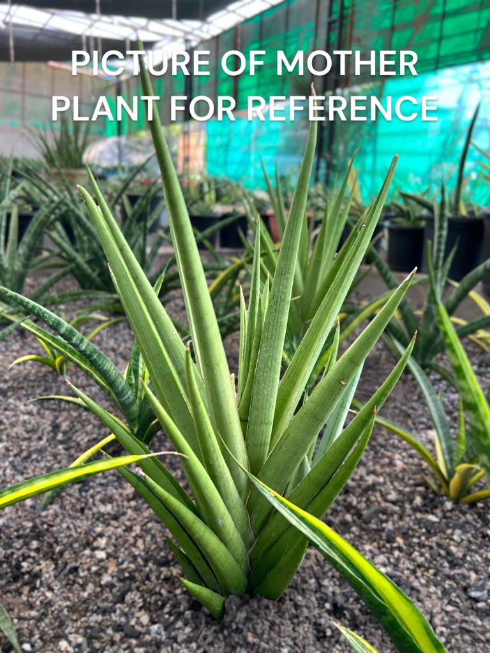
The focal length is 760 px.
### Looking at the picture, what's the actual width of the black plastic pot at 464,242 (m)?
0.203 m

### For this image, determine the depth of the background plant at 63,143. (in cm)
345.1 cm

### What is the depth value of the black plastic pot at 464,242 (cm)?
262.5 cm

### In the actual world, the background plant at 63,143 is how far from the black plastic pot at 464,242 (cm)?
187.1 cm

